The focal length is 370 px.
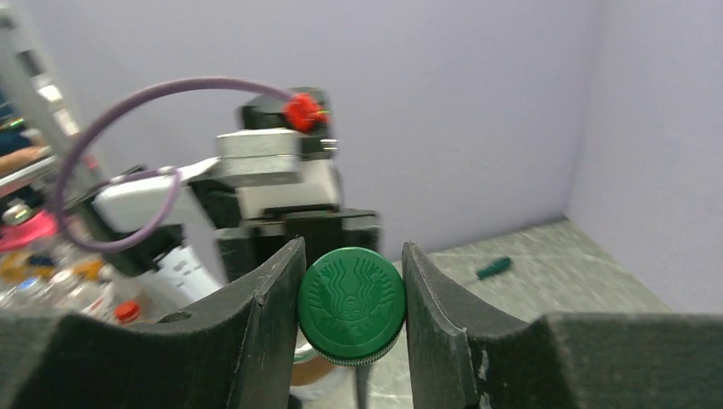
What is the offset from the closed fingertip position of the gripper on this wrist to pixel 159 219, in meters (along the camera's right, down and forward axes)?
(-0.218, -0.001, 0.245)

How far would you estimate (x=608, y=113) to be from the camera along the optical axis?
76.4 cm

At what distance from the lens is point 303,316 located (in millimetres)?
127

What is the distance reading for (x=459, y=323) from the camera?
69mm

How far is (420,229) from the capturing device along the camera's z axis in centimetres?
90.1

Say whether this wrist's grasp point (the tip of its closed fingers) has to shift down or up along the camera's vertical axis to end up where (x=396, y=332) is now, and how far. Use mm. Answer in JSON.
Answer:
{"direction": "down", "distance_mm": 25}

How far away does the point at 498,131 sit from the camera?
80.7 centimetres

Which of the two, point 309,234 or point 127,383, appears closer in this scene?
point 127,383

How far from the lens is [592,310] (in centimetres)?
71.4

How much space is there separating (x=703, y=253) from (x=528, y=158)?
363mm

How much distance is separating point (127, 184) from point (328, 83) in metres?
0.39

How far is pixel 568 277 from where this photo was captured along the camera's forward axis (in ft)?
2.59

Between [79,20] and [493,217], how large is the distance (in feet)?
2.95

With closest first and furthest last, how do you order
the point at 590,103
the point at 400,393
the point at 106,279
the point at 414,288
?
the point at 414,288
the point at 400,393
the point at 106,279
the point at 590,103

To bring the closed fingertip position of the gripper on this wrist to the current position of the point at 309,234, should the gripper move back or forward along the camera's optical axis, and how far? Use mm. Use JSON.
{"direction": "forward", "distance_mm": 84}

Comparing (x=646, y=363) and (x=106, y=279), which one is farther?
(x=106, y=279)

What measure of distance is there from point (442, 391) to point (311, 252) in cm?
17.6

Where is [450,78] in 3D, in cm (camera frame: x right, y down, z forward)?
(16.2, -24.4, 72.6)

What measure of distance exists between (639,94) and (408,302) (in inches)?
30.68

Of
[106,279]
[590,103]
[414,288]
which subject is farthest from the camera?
[590,103]

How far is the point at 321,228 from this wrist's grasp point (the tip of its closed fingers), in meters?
0.09

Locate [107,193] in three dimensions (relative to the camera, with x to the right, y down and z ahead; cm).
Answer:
(-30.3, -1.0, 42.5)

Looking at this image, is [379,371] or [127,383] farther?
[379,371]

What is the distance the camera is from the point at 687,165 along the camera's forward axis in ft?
2.02

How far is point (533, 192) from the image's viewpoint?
91.1cm

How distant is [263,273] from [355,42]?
63.2 cm

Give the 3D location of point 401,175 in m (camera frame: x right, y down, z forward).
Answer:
(0.072, -0.059, 0.814)
